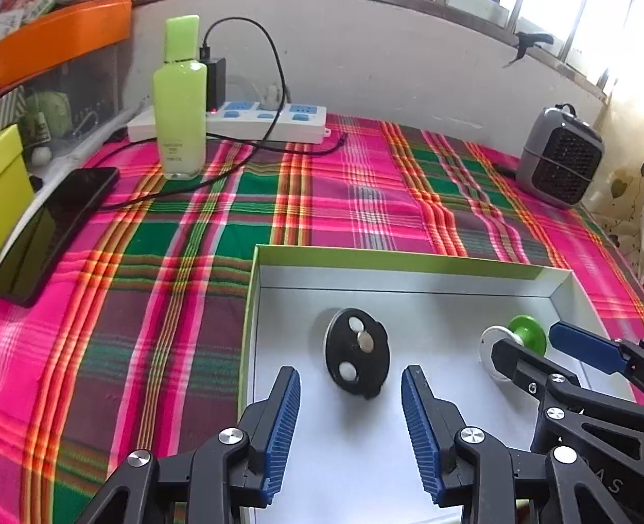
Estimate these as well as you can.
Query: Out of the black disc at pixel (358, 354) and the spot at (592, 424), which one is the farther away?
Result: The black disc at pixel (358, 354).
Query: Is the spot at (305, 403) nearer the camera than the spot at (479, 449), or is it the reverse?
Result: The spot at (479, 449).
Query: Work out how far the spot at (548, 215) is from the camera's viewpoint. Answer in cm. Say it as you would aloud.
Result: Thirty-four centimetres.
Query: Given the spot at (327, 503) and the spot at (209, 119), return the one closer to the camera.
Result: The spot at (327, 503).
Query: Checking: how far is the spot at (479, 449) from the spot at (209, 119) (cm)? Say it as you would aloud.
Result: Thirty-eight centimetres.
